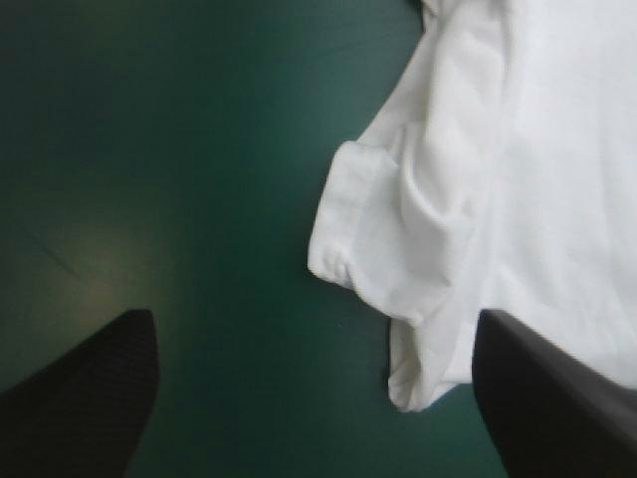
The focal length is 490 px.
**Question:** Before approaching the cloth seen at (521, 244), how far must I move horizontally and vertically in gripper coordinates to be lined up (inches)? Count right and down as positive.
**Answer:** (4.0, 1.1)

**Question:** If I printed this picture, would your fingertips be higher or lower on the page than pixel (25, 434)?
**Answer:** higher

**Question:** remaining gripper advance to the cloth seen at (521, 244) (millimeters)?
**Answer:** 123

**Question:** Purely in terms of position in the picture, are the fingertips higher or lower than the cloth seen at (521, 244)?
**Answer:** lower

